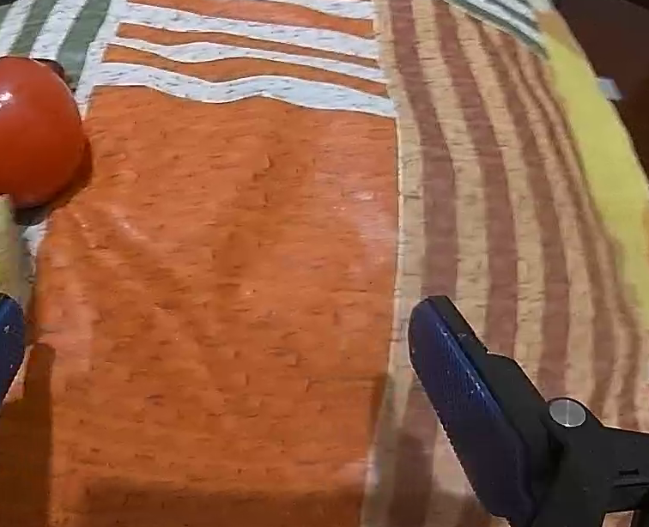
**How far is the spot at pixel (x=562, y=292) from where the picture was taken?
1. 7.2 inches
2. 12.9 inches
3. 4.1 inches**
1.

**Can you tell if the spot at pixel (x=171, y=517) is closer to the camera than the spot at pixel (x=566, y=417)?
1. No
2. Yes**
1.

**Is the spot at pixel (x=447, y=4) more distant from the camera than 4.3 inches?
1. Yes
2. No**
1.

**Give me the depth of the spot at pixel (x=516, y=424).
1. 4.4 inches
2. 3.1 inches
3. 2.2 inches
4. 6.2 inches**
2.

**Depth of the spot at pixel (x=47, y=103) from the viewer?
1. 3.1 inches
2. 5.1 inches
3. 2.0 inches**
2.

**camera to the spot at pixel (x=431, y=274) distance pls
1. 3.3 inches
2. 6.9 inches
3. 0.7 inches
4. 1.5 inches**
2.

